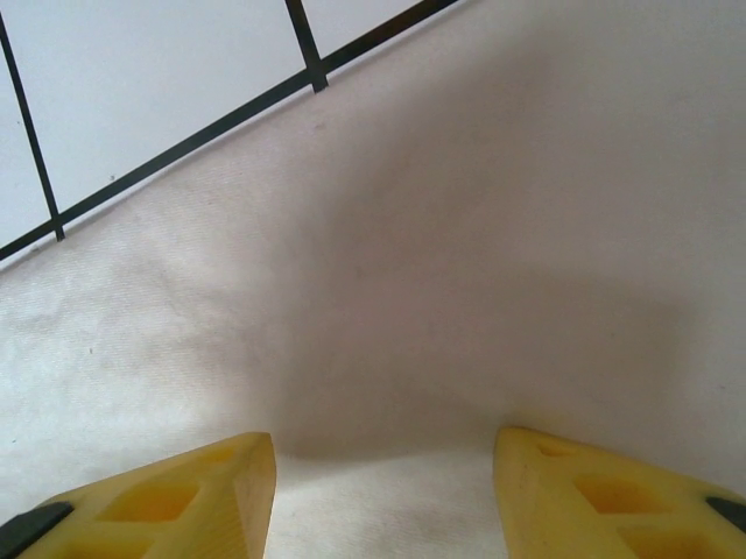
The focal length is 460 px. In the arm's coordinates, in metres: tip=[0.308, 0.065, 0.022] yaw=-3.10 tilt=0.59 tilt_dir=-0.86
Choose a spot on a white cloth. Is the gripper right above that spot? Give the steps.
White cloth: at (467, 241)
Going straight down, the gripper lands at: (403, 434)
Gap right in the picture ≈ 0.016 m
Gap up in the picture ≈ 0.042 m
Picture right, in the arm's axes = (cos(yaw), sin(yaw)) = (cos(-3.10), sin(-3.10)) = (-0.999, -0.042)
Picture up, in the arm's axes = (-sin(yaw), cos(yaw)) = (0.042, -0.999)
Move = gap right * picture right + gap up * picture up = 0.016 * (-0.999, -0.042) + 0.042 * (0.042, -0.999) = (-0.014, -0.043) m
New position = tip + move = (0.308, 0.065) + (-0.014, -0.043) = (0.294, 0.022) m
Length of the move = sqrt((-0.014)^2 + (-0.043)^2) = 0.045 m
Lined up (within 0.02 m)? 0.045 >= 0.02, so no
